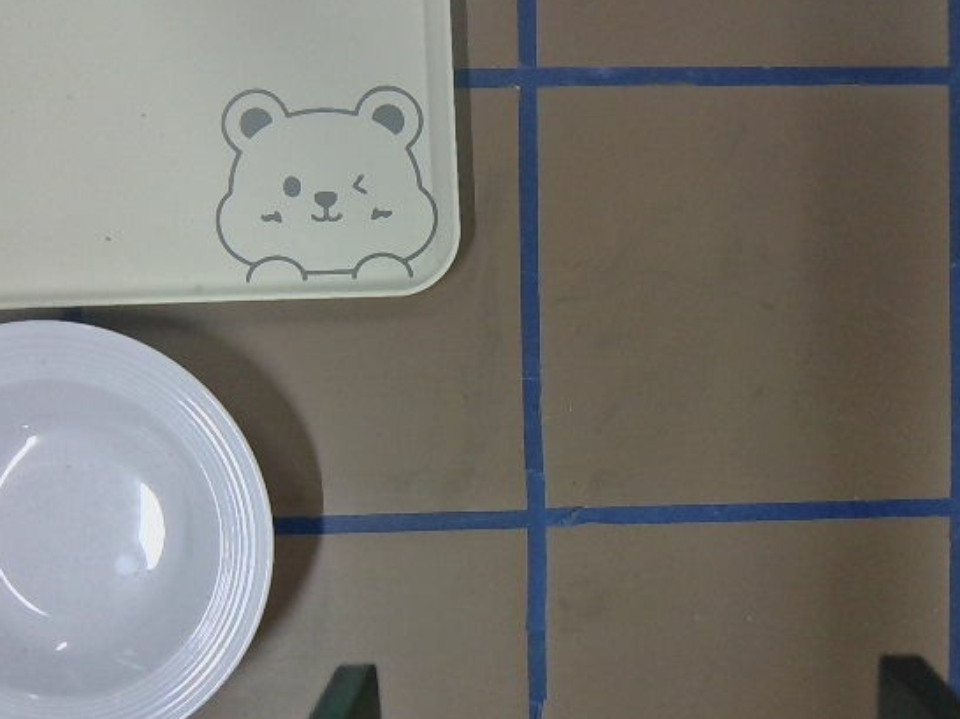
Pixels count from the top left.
Question: What's the horizontal offset of the white round plate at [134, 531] from the tool tip in this view, in cm?
Answer: 24.2 cm left.

Question: how far ahead of the gripper tips is the white round plate along its axis
(in cm)
Answer: 27.1 cm.

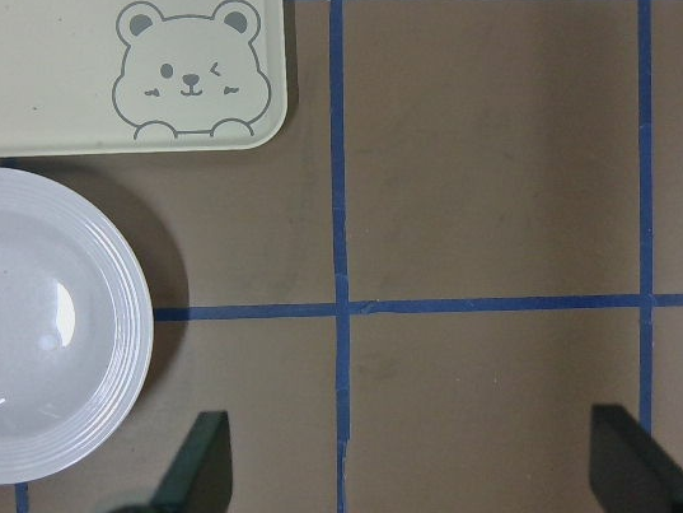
Question: What's the horizontal offset of the white round plate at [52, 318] from the tool tip in this view, in cm?
Answer: 24.3 cm left.

Question: how far ahead of the gripper tips is the white round plate along its axis
(in cm)
Answer: 27.3 cm.

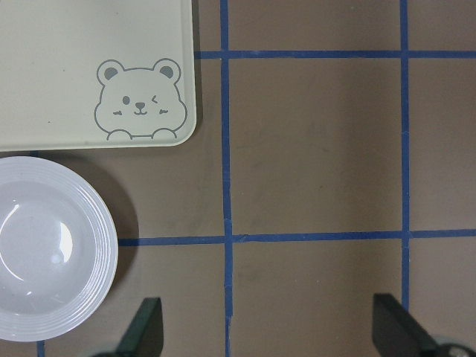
Question: What's the horizontal offset of the white round plate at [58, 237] from the tool tip in this view, in cm?
Answer: 24.2 cm left.

Question: how far ahead of the gripper tips is the white round plate along its axis
(in cm)
Answer: 27.3 cm.

